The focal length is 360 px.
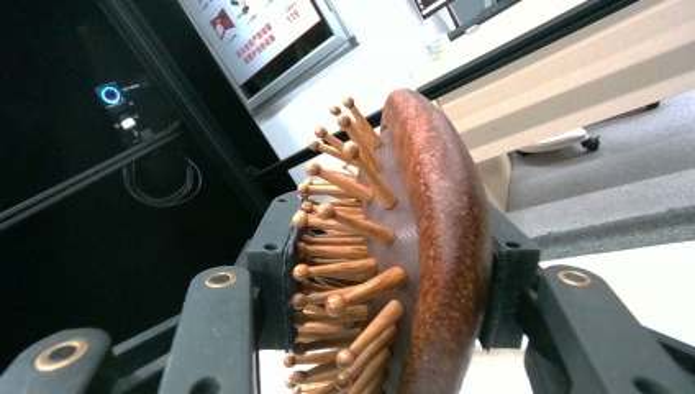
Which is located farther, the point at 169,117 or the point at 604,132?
the point at 604,132

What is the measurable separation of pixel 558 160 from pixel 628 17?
0.78 metres

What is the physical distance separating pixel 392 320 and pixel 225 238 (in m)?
1.47

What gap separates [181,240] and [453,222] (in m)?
1.44

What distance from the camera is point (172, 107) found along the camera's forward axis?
1.34m

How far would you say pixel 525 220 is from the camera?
1.39 metres

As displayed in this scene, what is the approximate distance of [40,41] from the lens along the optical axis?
111.7 cm

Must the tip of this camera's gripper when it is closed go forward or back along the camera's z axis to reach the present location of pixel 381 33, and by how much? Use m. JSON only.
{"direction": "forward", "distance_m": 1.081}

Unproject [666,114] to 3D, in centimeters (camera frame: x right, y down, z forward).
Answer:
(131.7, -34.1, 145.7)

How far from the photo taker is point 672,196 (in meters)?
1.10

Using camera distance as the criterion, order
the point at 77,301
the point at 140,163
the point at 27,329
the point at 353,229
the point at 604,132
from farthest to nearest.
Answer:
the point at 604,132 > the point at 140,163 > the point at 77,301 > the point at 27,329 > the point at 353,229

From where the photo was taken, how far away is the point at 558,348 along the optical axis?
2.50 inches

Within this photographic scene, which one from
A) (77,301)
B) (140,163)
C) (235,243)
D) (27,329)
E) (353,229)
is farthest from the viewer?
(235,243)

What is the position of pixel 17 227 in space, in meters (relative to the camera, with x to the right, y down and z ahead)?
(-0.927, 0.086, 0.996)

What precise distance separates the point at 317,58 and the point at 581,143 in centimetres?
120.5

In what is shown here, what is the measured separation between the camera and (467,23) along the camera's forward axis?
129.4 cm

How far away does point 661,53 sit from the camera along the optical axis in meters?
0.95

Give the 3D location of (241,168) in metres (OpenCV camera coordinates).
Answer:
(-0.415, -0.113, 1.411)

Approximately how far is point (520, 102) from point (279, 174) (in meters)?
0.88

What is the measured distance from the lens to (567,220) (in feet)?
4.12

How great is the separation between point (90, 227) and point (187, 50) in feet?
2.30

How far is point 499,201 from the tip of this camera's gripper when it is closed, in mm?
1523

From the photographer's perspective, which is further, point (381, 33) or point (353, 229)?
point (381, 33)

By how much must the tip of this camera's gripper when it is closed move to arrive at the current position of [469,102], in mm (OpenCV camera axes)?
(412, -329, 1104)

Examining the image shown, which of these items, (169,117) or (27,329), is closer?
(27,329)

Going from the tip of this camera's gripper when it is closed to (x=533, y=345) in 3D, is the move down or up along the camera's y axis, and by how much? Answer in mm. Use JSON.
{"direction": "down", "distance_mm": 25}

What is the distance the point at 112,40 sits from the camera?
1245 mm
